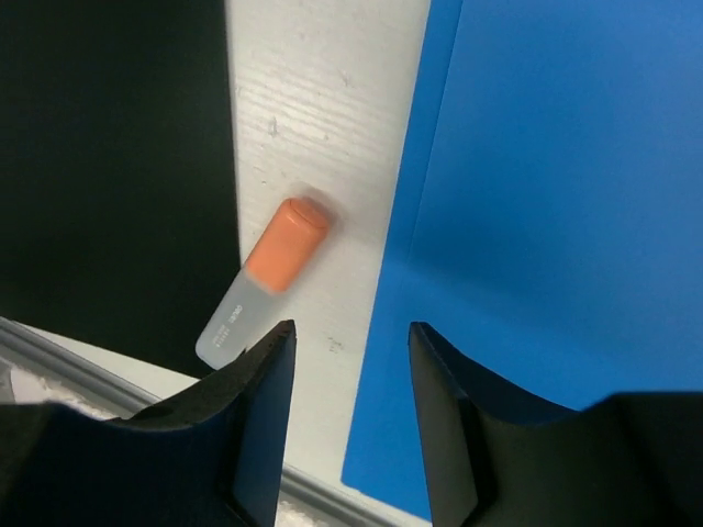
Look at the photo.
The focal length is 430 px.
> If I rotate the picture 270 degrees clockwise, is the gripper below or above the blue folder?
A. below
B. above
A. below
> Where should a robot be, left or right of the blue folder, to push it away from the side edge of the picture it's nearest?
A. left
B. right
B. right
